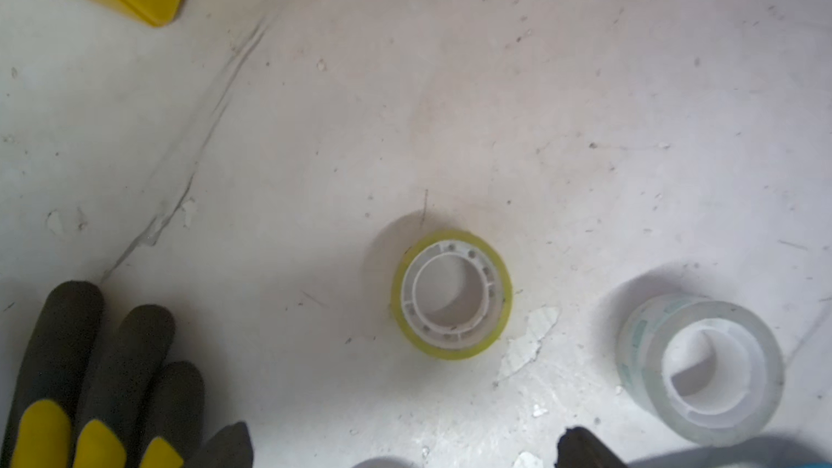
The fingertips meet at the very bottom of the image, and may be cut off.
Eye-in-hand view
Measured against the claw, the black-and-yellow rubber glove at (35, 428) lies left.
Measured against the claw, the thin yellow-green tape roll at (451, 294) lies right.
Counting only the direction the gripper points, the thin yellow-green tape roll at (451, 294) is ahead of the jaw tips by 6 cm.
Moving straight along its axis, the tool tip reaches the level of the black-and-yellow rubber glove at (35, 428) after 2 cm.
